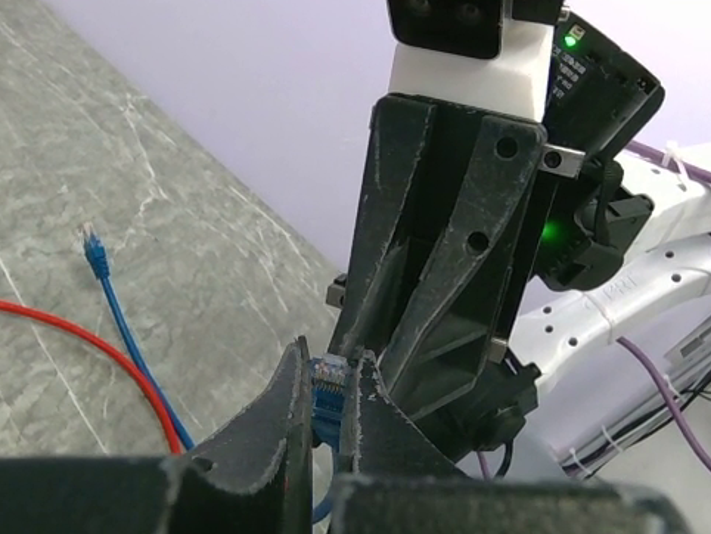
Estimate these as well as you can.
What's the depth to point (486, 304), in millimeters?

204 millimeters.

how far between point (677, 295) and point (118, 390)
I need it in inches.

17.5 inches.

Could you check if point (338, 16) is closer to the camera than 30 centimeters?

No.

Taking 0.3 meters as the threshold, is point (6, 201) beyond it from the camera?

Yes.

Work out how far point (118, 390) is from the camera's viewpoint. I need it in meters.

0.389 meters.

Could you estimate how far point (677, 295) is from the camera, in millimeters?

480 millimeters.

